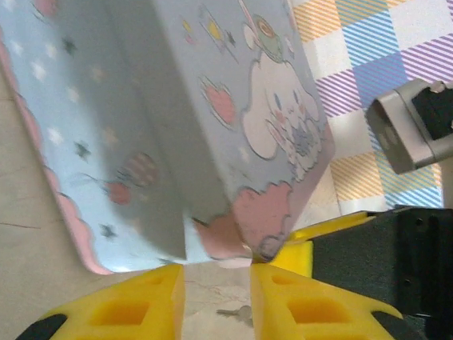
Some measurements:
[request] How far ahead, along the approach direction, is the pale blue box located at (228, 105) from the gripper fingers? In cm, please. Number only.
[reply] 2.7
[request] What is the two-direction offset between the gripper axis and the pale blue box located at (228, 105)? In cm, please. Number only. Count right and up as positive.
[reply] (0.3, 4.6)
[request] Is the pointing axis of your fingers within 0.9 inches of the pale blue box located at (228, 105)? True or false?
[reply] False
